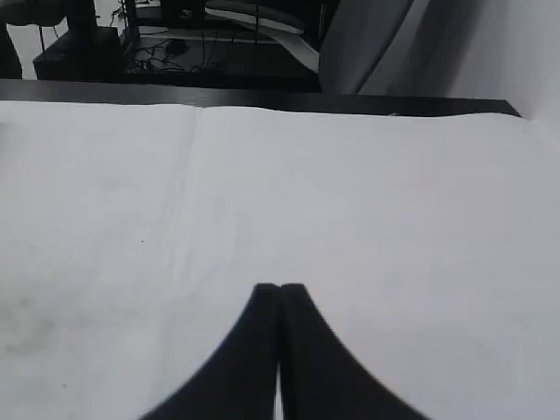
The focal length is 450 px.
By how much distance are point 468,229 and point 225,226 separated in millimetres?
204

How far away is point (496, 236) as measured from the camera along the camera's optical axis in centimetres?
38.0

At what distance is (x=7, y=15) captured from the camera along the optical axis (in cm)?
143.9

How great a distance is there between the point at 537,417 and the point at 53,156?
0.432 metres

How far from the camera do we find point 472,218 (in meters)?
0.397

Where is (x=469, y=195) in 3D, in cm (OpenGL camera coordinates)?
(17.7, 1.4, -42.5)

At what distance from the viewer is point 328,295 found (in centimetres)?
31.9

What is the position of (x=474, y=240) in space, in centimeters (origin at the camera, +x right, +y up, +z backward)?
(15.9, -2.5, -37.5)

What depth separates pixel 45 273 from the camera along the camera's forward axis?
321 mm

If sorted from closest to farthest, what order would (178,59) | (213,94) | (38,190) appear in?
(38,190) → (213,94) → (178,59)

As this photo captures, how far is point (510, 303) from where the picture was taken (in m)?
0.323

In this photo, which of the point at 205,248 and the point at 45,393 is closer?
the point at 45,393

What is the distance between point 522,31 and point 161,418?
2.128 ft

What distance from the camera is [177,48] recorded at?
8.323 ft

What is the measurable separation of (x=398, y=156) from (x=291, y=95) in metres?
0.181

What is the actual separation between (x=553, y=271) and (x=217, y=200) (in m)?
0.273

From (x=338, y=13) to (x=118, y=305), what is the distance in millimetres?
940

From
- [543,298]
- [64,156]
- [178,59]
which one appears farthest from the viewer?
[178,59]

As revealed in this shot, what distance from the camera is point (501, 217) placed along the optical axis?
15.78 inches

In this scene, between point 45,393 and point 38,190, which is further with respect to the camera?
point 38,190

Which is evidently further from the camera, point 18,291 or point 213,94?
point 213,94

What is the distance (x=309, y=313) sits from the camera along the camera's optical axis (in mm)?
99

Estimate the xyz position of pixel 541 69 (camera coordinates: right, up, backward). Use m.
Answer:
(0.310, 0.167, -0.534)
